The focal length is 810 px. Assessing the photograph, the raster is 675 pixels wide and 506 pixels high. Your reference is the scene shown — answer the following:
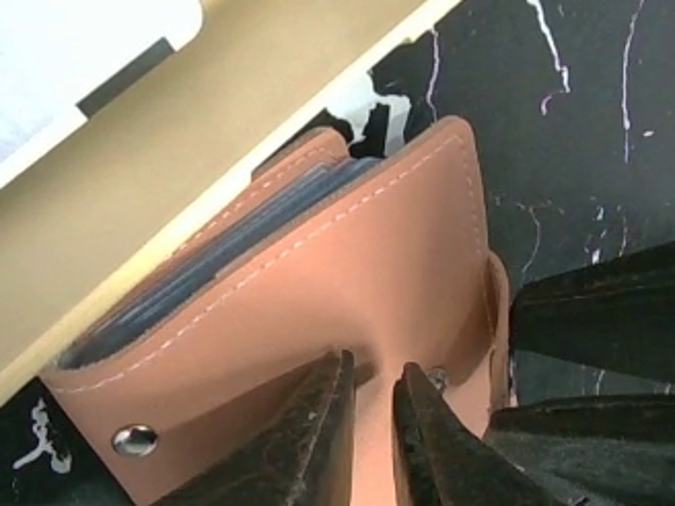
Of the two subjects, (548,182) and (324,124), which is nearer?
(324,124)

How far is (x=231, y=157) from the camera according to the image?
86 mm

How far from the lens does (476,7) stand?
0.159 m

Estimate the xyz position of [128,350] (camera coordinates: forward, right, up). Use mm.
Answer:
(119, -30, -14)

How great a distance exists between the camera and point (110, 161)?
0.303ft

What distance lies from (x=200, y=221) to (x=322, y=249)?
0.167ft

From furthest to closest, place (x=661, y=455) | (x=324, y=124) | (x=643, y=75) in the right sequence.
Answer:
(x=643, y=75), (x=324, y=124), (x=661, y=455)

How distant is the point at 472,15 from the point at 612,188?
0.080 m

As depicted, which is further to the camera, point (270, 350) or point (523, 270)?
point (523, 270)

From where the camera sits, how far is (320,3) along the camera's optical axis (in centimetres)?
9.9

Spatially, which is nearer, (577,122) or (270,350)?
(270,350)

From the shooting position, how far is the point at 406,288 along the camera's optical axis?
14.8 cm

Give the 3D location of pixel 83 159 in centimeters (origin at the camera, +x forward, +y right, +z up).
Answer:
(9.4, -2.9, 1.1)

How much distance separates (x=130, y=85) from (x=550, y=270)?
0.140 meters

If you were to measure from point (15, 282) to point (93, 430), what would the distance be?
0.142 feet

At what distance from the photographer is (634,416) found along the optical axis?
0.418 feet

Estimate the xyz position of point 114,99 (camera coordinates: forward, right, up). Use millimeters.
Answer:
(94, -25, 18)

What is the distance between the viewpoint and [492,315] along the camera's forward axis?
16.4 centimetres

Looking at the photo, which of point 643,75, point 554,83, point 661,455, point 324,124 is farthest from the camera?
point 643,75

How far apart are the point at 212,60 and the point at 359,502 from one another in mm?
100

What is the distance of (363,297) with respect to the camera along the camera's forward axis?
14.3 centimetres

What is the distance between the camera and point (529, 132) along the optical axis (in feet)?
0.606

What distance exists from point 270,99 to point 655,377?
4.32 inches
